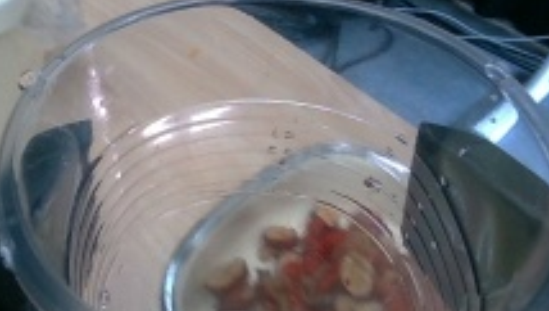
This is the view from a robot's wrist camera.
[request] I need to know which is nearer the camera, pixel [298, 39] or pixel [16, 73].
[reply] Pixel [298, 39]
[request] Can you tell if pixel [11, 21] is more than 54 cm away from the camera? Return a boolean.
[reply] False
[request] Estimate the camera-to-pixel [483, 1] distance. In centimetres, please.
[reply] 209.0 cm
